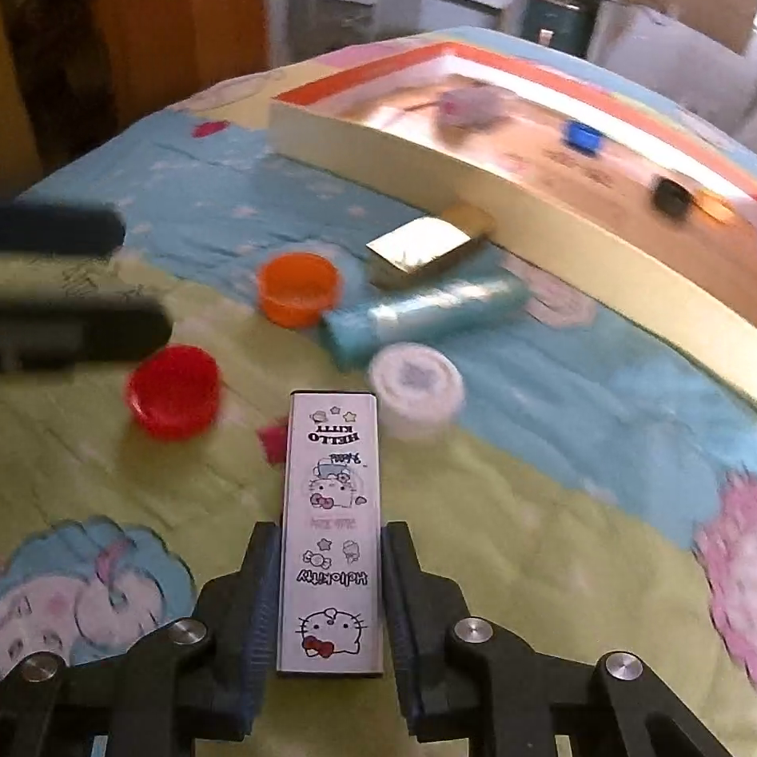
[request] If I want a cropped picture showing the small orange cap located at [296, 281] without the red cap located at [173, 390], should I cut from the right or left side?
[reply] left
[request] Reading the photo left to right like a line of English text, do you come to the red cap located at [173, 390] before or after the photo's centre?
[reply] before
